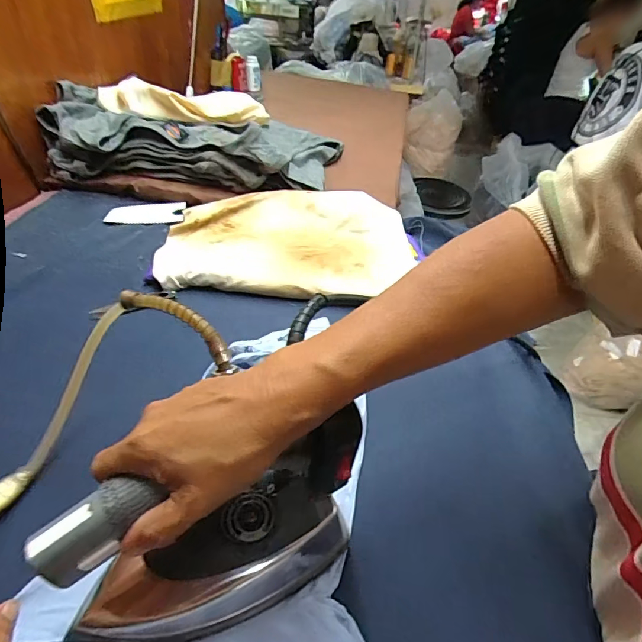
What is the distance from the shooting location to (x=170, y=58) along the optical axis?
127.5 cm

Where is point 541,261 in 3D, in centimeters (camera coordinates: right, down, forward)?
(12.0, -3.2, 23.3)

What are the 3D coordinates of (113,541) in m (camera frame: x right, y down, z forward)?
(-0.111, 0.117, 0.226)

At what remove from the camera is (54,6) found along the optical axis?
2.653 ft

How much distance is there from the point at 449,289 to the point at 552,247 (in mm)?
60

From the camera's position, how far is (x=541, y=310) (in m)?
0.249

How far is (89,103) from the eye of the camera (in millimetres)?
867

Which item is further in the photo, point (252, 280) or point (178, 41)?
point (178, 41)

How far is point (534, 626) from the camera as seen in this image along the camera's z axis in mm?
313

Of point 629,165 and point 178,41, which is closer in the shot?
point 629,165

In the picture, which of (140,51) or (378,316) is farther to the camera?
(140,51)

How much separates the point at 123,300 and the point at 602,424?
5.631 feet

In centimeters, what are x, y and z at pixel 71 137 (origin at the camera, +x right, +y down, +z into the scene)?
(-43.7, -32.2, 74.5)

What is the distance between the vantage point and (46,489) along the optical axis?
1.188 feet

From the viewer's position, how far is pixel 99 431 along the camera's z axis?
395 mm

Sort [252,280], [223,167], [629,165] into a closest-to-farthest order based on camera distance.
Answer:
[629,165] → [252,280] → [223,167]

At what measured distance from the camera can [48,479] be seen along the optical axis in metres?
0.365

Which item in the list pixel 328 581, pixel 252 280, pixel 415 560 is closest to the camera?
pixel 328 581

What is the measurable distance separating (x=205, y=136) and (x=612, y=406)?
1.635 meters

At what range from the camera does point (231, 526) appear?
0.270 metres

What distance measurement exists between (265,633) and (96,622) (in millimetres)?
110

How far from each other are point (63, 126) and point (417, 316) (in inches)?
32.85

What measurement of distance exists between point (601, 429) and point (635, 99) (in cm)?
140.9
